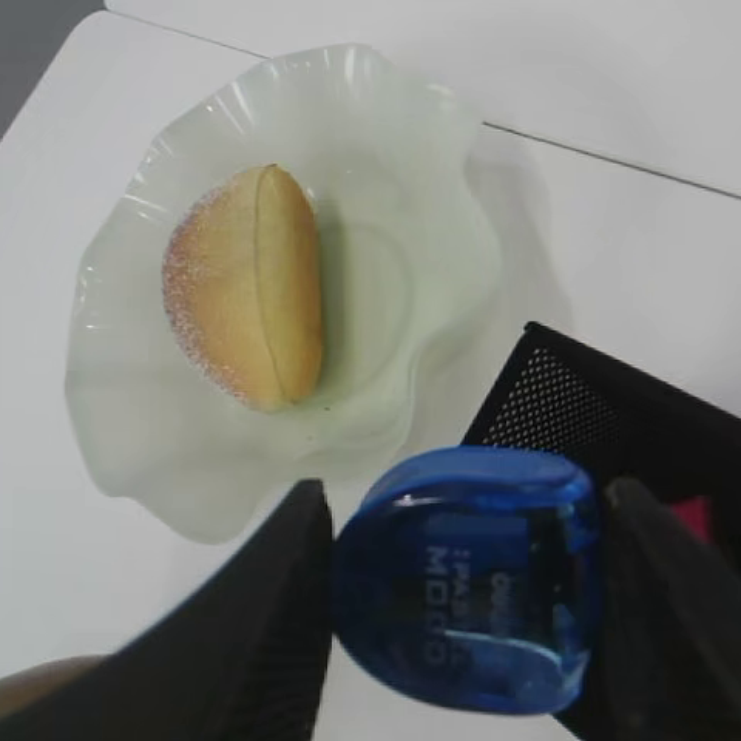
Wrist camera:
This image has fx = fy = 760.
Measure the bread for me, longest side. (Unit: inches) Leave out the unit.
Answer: 4.2
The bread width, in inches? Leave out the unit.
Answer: 2.6
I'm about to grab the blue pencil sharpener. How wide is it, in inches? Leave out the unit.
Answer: 1.4
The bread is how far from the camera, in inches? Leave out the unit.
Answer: 12.4
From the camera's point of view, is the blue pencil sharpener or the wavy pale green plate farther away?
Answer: wavy pale green plate
